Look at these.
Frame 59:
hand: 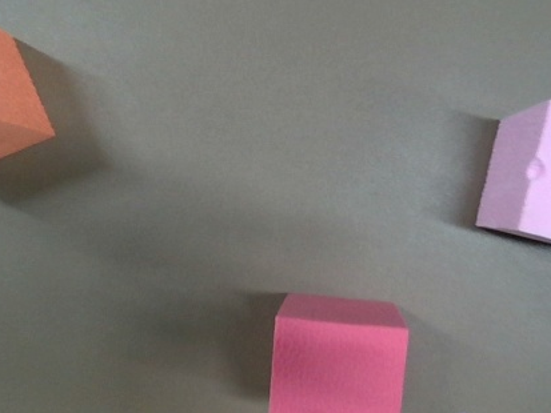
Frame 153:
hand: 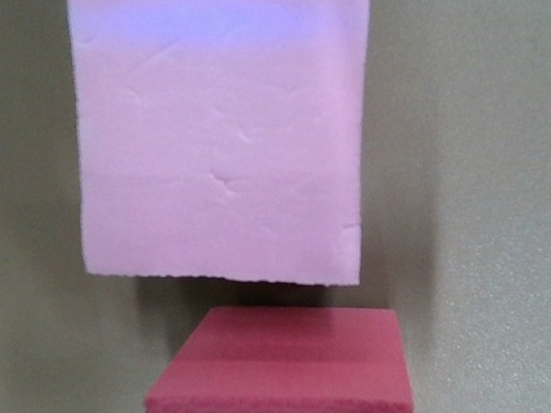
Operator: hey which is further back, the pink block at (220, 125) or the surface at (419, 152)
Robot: The surface at (419, 152).
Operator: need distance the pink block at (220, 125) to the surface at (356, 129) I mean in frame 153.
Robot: 28 millimeters.
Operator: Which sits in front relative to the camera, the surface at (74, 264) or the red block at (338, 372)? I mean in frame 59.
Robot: The red block at (338, 372).
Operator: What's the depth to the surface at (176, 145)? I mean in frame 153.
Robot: 111 millimeters.
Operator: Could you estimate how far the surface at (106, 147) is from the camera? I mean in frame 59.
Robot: 296 millimeters.
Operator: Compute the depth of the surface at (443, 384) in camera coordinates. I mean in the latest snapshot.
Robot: 168 millimeters.
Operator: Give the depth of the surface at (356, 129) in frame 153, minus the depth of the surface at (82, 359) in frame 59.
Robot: -190 millimeters.
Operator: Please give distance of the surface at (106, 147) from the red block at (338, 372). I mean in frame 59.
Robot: 176 millimeters.
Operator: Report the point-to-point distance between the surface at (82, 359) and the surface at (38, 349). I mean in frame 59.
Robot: 25 millimeters.
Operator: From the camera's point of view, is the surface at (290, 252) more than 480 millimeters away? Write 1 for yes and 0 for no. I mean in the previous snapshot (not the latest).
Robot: 0
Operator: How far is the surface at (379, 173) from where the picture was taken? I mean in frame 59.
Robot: 279 millimeters.
